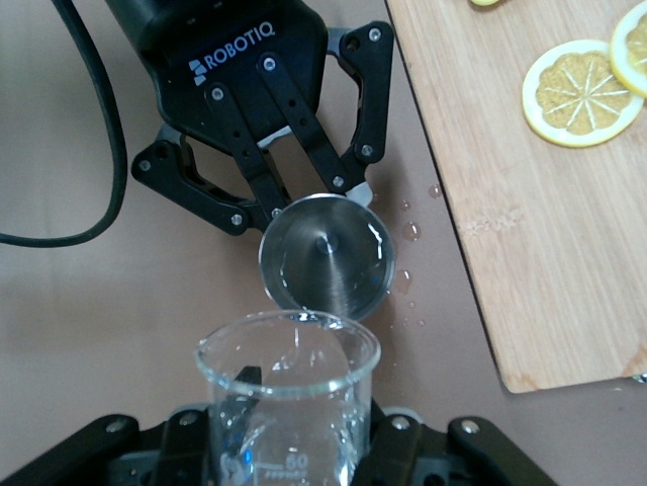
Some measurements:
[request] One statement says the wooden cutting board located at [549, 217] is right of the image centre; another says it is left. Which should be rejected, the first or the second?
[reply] the second
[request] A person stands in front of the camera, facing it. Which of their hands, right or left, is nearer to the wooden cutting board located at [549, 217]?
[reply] left
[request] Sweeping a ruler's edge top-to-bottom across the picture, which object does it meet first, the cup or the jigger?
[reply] the jigger
